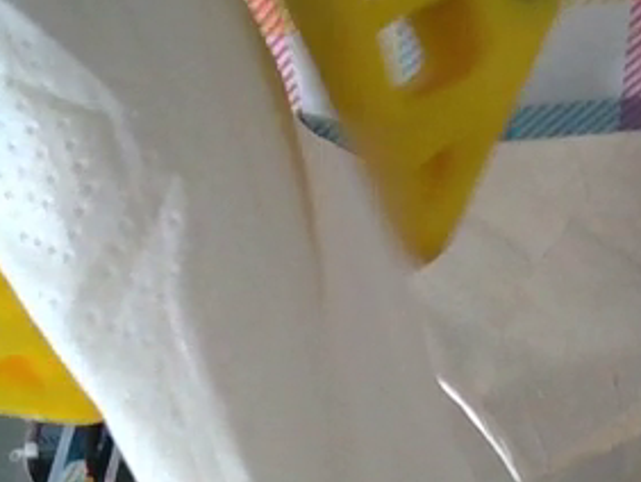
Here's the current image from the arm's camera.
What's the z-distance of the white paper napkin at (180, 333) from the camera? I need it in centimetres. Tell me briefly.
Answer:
The distance from the camera to the white paper napkin at (180, 333) is 6.2 cm.
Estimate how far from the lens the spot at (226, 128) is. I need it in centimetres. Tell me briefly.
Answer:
From where the picture was taken, the spot at (226, 128) is about 6.8 cm away.
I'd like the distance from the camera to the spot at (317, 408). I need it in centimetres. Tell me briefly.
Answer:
Relative to the camera, the spot at (317, 408) sits at a depth of 6.6 cm.
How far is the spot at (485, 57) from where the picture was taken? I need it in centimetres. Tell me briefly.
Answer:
Along the camera's viewing axis, the spot at (485, 57) is 10.3 cm out.
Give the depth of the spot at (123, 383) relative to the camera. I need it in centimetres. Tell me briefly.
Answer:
In camera coordinates, the spot at (123, 383) has a depth of 6.3 cm.
